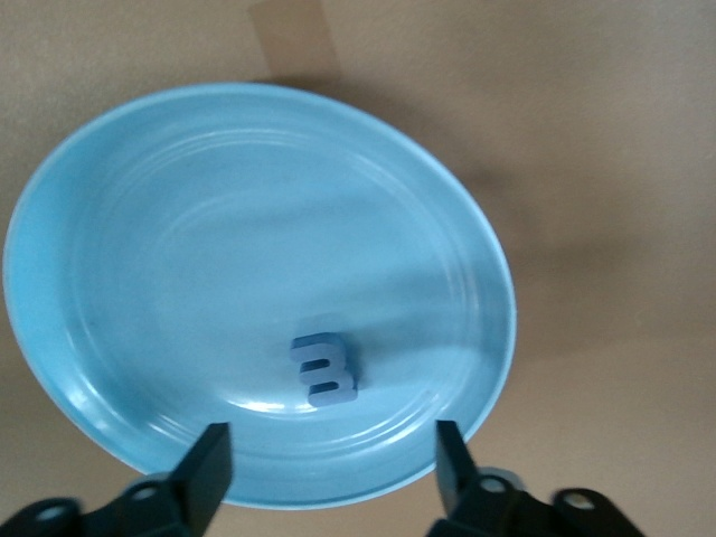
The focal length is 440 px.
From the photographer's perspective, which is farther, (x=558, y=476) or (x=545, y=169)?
(x=558, y=476)

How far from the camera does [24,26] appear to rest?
14.5cm

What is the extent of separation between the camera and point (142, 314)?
0.188 meters

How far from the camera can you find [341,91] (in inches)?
5.97

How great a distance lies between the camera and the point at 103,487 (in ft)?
0.817

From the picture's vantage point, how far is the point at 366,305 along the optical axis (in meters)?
0.184

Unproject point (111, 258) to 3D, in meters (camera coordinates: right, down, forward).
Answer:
(-0.101, -0.006, 0.174)

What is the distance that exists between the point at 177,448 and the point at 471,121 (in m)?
0.199

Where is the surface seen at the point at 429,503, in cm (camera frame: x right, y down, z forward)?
(3.9, 13.4, 25.0)

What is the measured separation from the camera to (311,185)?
16.1 cm

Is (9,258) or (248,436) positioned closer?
(9,258)

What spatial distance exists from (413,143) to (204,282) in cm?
10.4

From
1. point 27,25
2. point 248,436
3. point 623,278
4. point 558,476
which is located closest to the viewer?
point 27,25

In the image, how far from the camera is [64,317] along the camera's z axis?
178mm

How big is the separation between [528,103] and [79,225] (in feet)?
0.560

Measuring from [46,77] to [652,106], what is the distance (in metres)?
0.214

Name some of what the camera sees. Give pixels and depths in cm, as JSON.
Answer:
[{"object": "blue plate", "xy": [134, 247], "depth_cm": 17.3}]

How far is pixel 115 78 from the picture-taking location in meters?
0.151
